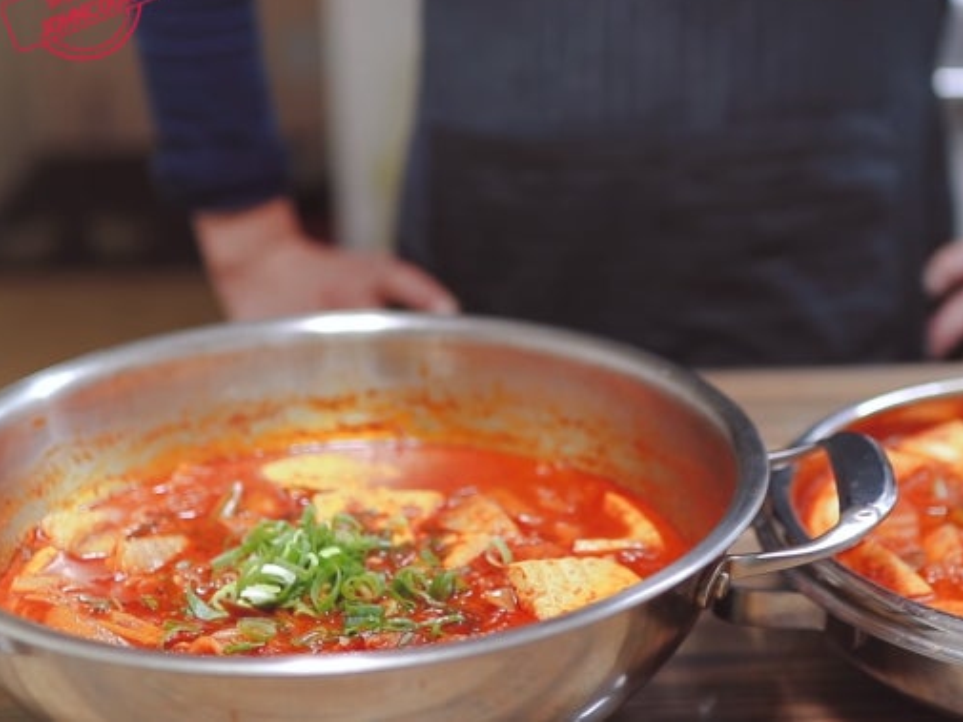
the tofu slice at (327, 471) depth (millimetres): 958
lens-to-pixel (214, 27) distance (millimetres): 1192
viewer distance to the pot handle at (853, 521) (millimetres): 820
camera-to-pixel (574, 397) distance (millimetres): 967
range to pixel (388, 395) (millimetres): 983
